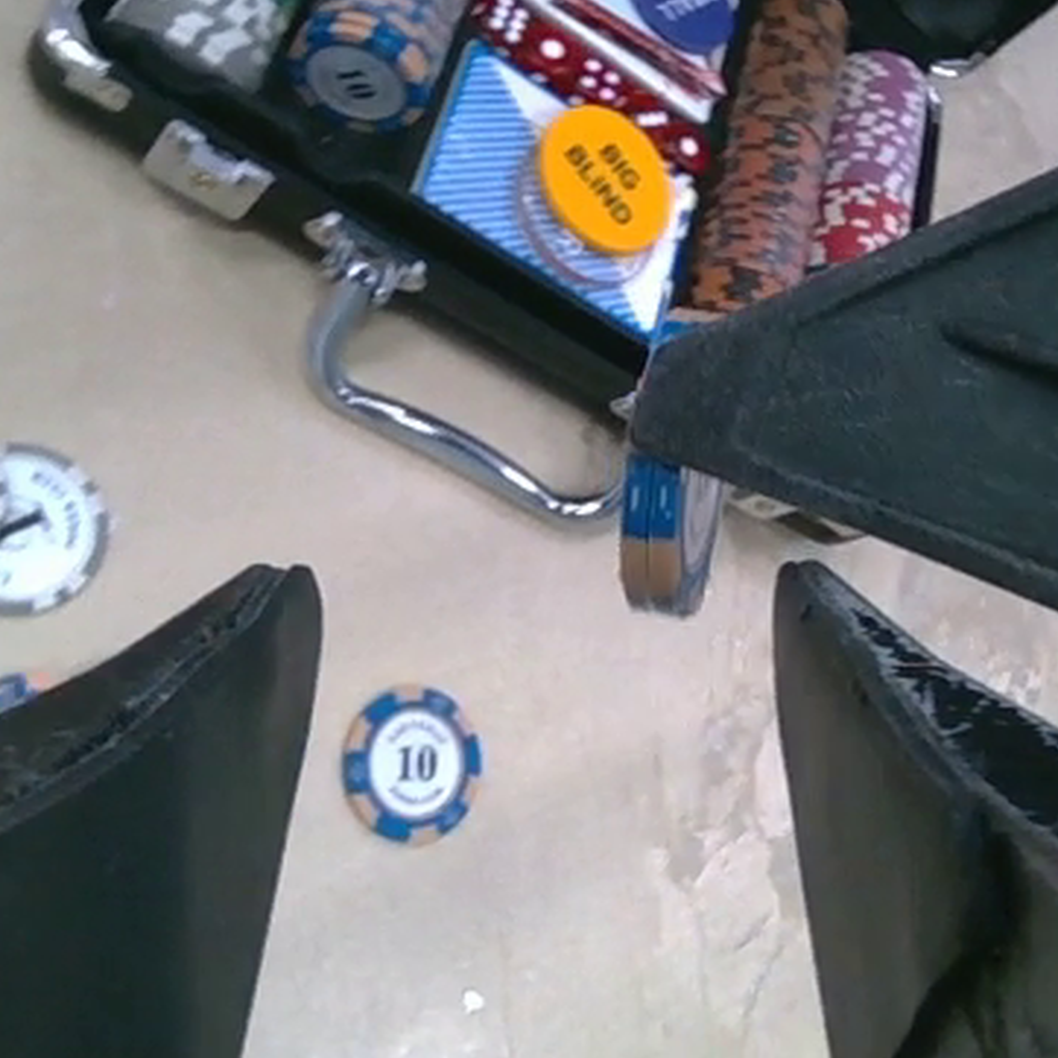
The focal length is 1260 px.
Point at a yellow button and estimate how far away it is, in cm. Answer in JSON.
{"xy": [600, 165], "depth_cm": 38.7}
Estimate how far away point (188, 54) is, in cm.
30.6
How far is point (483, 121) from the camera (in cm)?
37.8
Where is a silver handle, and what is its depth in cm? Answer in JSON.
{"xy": [366, 273], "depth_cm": 33.5}
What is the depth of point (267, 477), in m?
0.33
